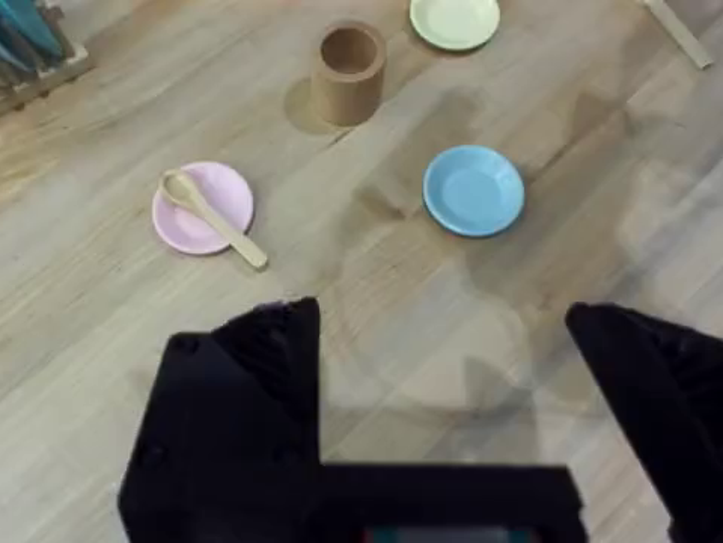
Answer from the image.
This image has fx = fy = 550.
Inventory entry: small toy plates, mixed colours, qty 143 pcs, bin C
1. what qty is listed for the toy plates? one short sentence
The listed quantity is 143 pcs.
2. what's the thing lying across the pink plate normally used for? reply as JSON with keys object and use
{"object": "spoon", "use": "scooping, stirring or eating food"}
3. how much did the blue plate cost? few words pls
Can't tell from the photo.
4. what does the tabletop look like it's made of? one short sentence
It looks like light-coloured wood.
5. Please report the distance between the lens and the wooden utensil located at (213, 219).
415 millimetres
6. Compute the depth of the pink plate located at (183, 227) in camera coordinates.
422 millimetres
7. Is it the surface at (154, 41) or the tan container located at (348, 74) that's closer to the camera?
The tan container located at (348, 74)
